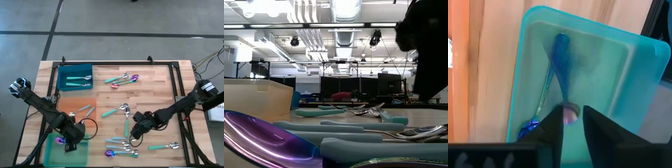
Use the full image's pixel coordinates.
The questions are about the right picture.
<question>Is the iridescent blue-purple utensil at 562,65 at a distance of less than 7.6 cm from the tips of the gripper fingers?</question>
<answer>No</answer>
